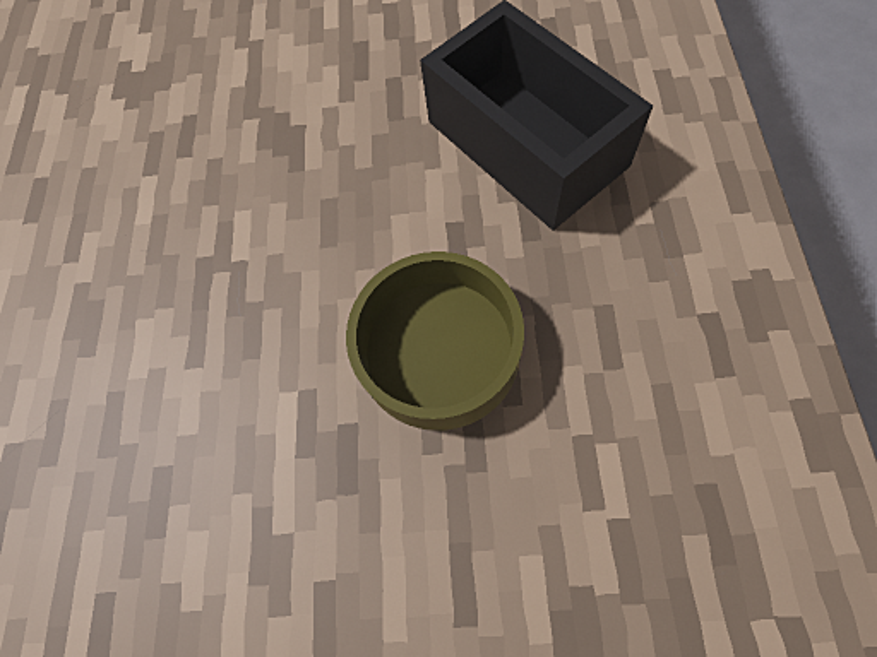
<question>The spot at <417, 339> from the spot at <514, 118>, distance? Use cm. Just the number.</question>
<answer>14</answer>
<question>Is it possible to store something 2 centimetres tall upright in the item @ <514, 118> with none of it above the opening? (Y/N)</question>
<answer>Y.</answer>
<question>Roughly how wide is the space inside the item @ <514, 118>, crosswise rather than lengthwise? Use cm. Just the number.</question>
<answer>4</answer>
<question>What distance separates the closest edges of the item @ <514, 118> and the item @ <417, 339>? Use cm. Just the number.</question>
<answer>5</answer>
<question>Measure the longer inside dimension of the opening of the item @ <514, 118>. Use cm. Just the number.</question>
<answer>9</answer>
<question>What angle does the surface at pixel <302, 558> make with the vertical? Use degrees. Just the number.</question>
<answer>90</answer>
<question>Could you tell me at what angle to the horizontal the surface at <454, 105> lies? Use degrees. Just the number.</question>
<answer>90</answer>
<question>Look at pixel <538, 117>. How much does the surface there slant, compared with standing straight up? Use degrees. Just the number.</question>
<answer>90</answer>
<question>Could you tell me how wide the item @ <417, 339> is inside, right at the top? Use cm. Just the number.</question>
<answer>7</answer>
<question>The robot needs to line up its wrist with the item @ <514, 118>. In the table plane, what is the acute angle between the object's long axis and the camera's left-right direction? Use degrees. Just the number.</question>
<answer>49</answer>
